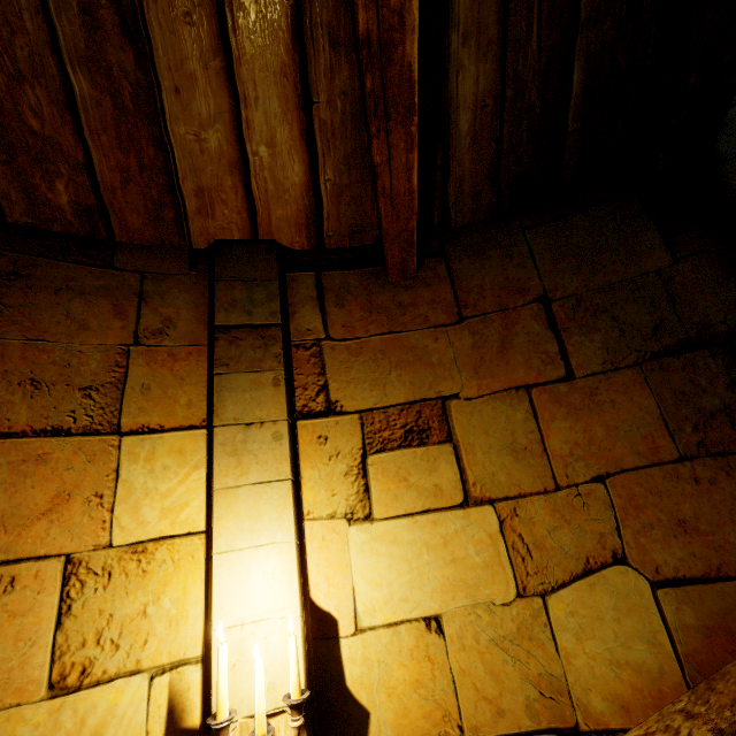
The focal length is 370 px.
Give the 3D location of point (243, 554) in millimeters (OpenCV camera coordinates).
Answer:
(-715, 1071, 2109)

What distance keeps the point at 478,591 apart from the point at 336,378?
1647 millimetres

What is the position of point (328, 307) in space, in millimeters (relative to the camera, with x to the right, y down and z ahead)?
(-318, -483, 2945)

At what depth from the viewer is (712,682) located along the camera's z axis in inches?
69.1

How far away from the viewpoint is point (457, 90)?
2080 millimetres

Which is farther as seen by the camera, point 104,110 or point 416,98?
point 104,110

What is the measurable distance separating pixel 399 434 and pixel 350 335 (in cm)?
85

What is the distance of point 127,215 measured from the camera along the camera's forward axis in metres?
2.55

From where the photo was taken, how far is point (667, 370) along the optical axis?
234 centimetres

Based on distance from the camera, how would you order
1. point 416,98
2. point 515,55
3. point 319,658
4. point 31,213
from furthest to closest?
point 31,213 > point 319,658 > point 515,55 > point 416,98

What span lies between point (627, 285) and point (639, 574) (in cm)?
183

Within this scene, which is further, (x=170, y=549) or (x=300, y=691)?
(x=170, y=549)

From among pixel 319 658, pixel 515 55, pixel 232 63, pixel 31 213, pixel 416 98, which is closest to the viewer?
pixel 416 98

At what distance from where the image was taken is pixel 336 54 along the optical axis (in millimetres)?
1836

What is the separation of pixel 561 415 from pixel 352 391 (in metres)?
1.44

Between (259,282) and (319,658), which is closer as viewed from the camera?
(319,658)

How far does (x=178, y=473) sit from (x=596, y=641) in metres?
2.64

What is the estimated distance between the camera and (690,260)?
244cm

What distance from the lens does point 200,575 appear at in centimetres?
214

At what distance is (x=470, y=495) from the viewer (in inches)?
95.9

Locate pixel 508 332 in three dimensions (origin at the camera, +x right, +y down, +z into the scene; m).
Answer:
(1.05, -0.26, 2.75)

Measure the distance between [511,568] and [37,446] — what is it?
2890mm

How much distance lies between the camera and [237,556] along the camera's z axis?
210cm
